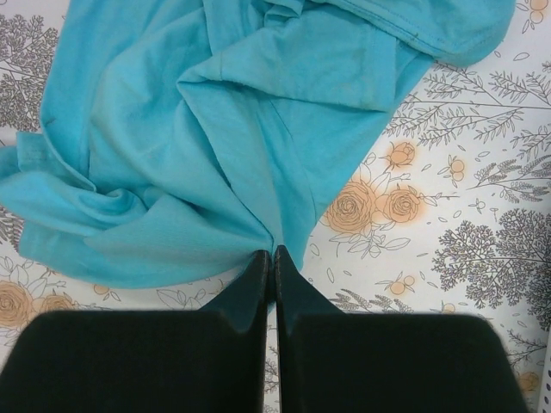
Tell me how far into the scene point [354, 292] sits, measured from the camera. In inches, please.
Its depth is about 10.8 in.

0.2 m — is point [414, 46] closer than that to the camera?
No

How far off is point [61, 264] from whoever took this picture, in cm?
Its depth is about 25.3 cm.

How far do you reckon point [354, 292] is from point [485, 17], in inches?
It's about 8.5 in.

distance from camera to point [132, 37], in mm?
Maybe 242 mm.

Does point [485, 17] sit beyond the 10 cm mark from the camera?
Yes

